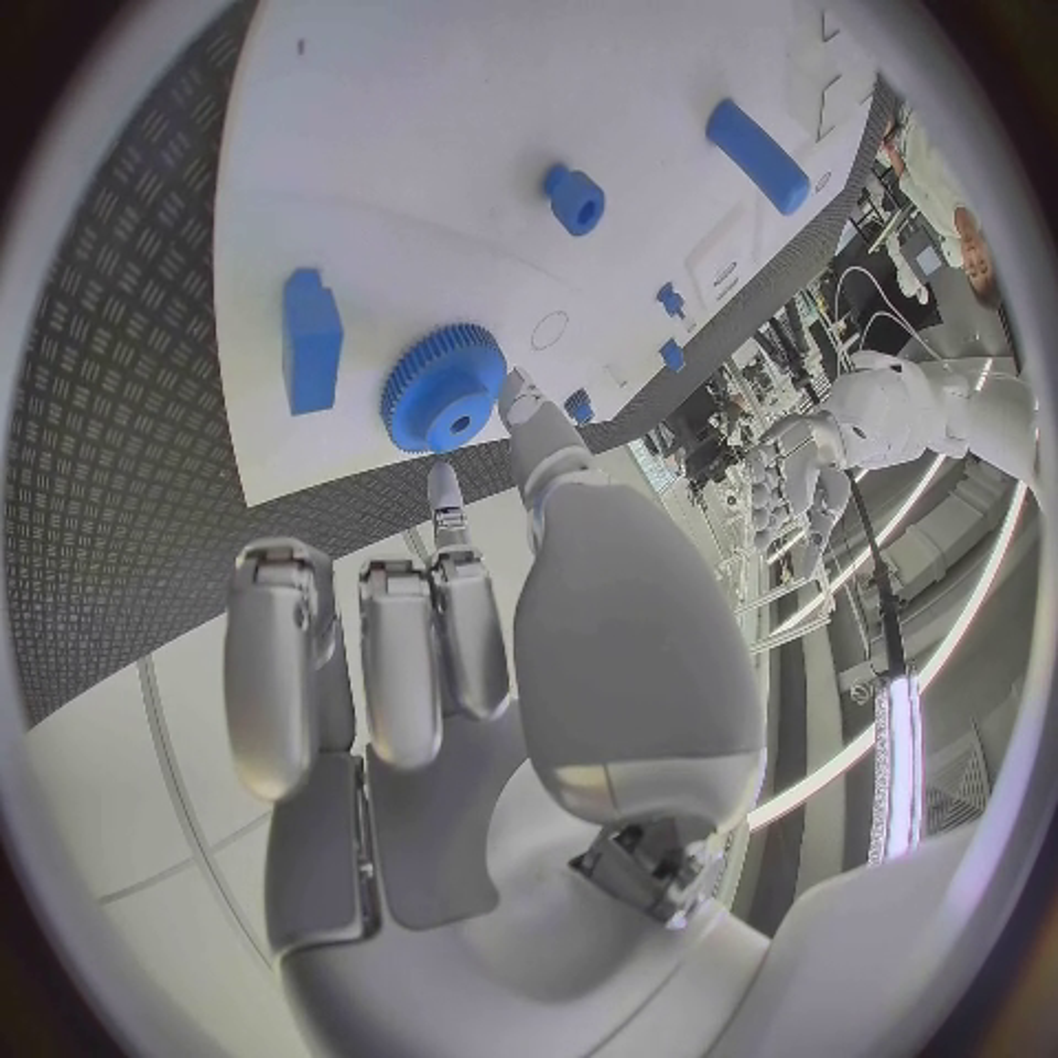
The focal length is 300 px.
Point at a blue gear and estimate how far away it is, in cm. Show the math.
Position in the image: (441, 391)
Endpoints: (393, 441), (494, 340)
Span in pixels = √((494 − 393)² + (441 − 340)²) = 143 px
Actual span ≈ 5.7 cm
Depth = focal length × actual span ÷ span in pixels = 300 × 5.7 ÷ 143 = 12.0 cm
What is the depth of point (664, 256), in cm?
13.8
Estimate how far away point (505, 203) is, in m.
0.071
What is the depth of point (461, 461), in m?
0.237
